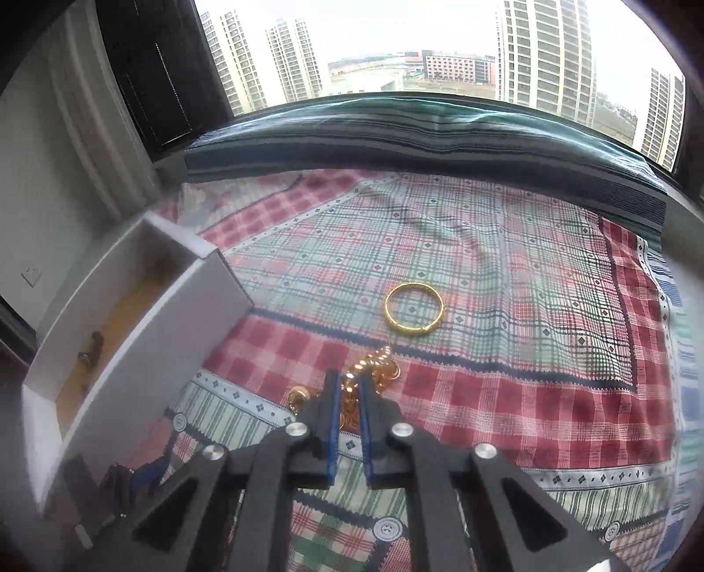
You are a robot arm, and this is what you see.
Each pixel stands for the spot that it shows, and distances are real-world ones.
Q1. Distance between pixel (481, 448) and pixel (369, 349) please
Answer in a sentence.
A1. Measured in 3D, the distance from pixel (481, 448) to pixel (369, 349) is 7.9 inches.

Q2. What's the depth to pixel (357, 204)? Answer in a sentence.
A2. Pixel (357, 204) is at a depth of 15.9 inches.

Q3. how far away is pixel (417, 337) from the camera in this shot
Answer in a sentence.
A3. The camera's distance to pixel (417, 337) comes out to 10.2 inches.

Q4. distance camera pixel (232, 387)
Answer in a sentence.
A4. As far as I can tell, pixel (232, 387) is 10.2 inches from the camera.

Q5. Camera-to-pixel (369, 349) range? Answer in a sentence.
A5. The z-distance from the camera to pixel (369, 349) is 10.3 inches.

